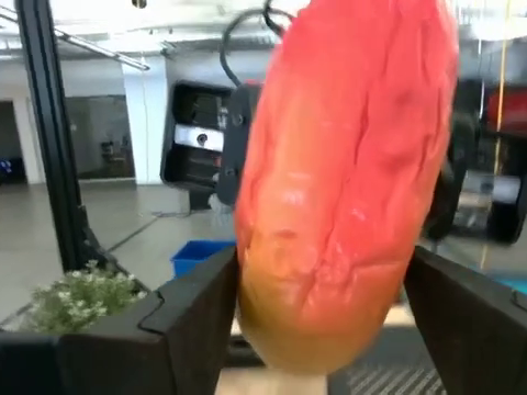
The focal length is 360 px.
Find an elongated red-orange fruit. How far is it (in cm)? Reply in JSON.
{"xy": [350, 137], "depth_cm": 8.2}
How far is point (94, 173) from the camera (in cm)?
505.5
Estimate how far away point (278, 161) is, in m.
0.086
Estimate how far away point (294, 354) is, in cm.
9.4
